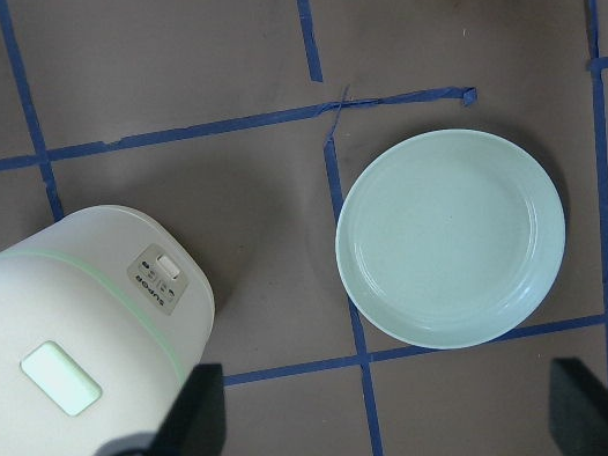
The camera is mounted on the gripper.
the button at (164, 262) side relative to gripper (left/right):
left
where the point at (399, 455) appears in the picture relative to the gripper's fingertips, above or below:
below
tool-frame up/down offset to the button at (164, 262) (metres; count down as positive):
0.028
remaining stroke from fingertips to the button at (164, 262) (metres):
0.244
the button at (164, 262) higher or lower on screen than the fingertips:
higher
